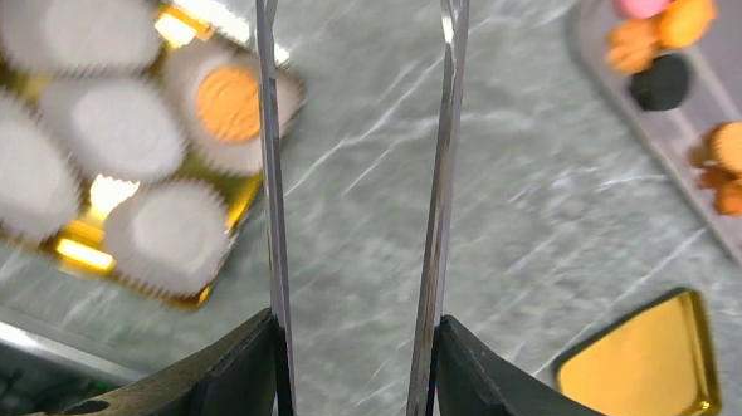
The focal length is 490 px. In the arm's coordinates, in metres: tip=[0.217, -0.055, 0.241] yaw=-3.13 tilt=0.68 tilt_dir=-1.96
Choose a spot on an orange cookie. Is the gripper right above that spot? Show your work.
Orange cookie: pixel (227, 99)
Going straight down, the gripper lands at: (278, 208)
Error right in the picture ≈ -0.032 m
Error up in the picture ≈ 0.076 m
Picture right, in the arm's axes = (cos(yaw), sin(yaw)) = (cos(-3.13), sin(-3.13)) = (-1.000, -0.012)
Picture up, in the arm's axes = (-sin(yaw), cos(yaw)) = (0.012, -1.000)
Move = error right × picture right + error up × picture up = -0.032 × (-1.000, -0.012) + 0.076 × (0.012, -1.000) = (0.033, -0.076) m
New position = tip + move = (0.217, -0.055) + (0.033, -0.076) = (0.250, -0.131) m
Distance to move = √(0.033² + (-0.076)²) = 0.083 m
Lined up (within 0.02 m)? 0.083 ≥ 0.02, so no
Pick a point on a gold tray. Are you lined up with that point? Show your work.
Gold tray: pixel (76, 246)
Going straight down, the gripper lands at: (278, 208)
Error right in the picture ≈ -0.135 m
Error up in the picture ≈ -0.018 m
Picture right, in the arm's axes = (cos(yaw), sin(yaw)) = (cos(-3.13), sin(-3.13)) = (-1.000, -0.012)
Picture up, in the arm's axes = (-sin(yaw), cos(yaw)) = (0.012, -1.000)
Move = error right × picture right + error up × picture up = -0.135 × (-1.000, -0.012) + (-0.018) × (0.012, -1.000) = (0.135, 0.020) m
New position = tip + move = (0.217, -0.055) + (0.135, 0.020) = (0.352, -0.035) m
Distance to move = √(0.135² + 0.020²) = 0.136 m
Lined up (within 0.02 m)? 0.136 ≥ 0.02, so no
